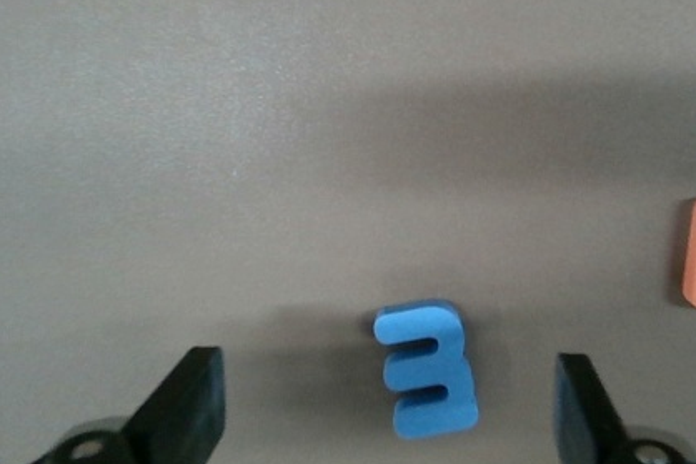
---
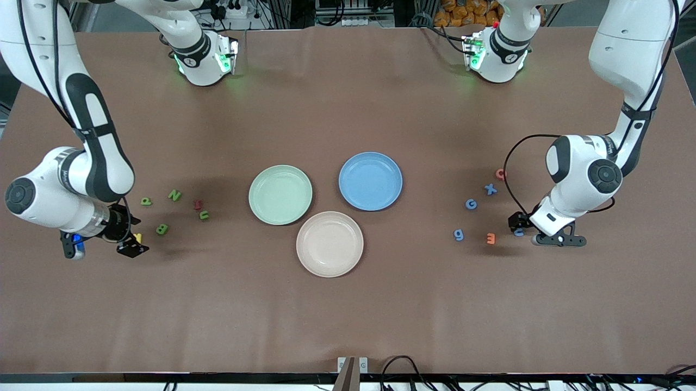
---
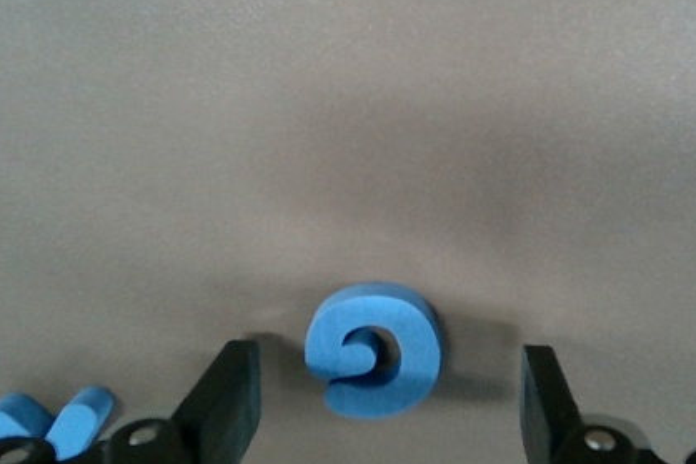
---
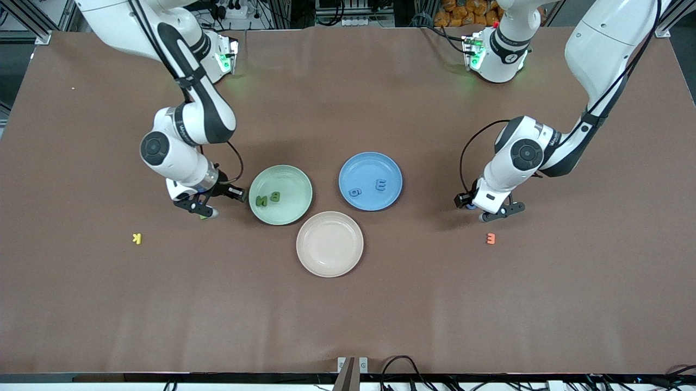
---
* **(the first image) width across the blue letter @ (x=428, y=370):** 0.024 m
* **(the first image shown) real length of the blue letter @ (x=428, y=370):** 0.038 m
